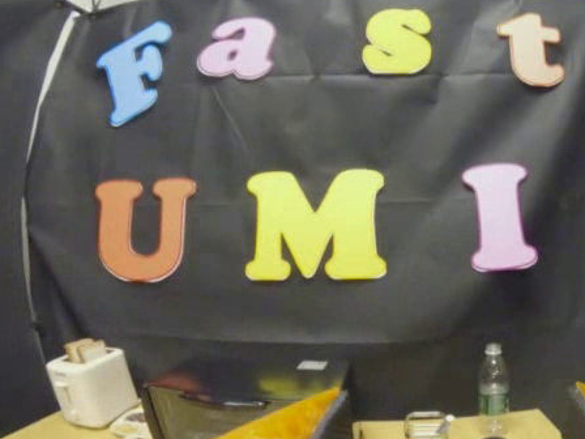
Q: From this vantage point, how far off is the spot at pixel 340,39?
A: Estimated at 114.7 centimeters.
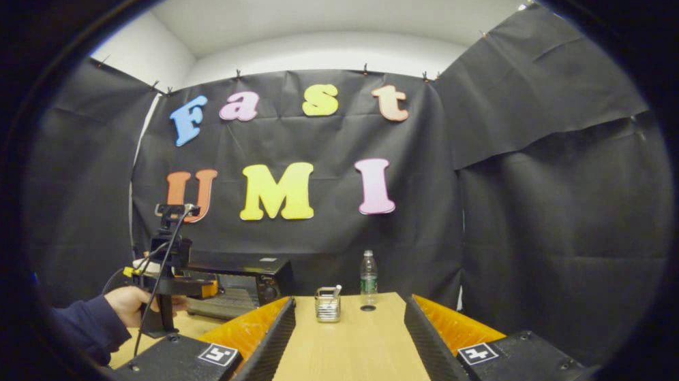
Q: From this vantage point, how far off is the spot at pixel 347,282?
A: Estimated at 92.6 centimeters.
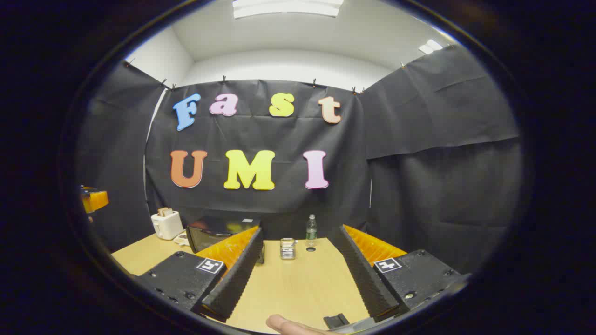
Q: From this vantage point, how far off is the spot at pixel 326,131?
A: Estimated at 113.8 centimeters.
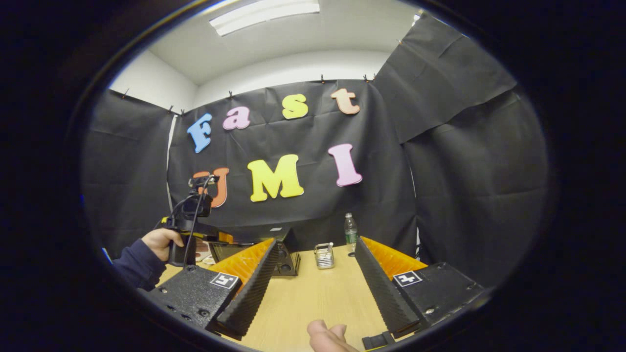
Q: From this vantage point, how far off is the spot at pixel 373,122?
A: Estimated at 104.4 centimeters.
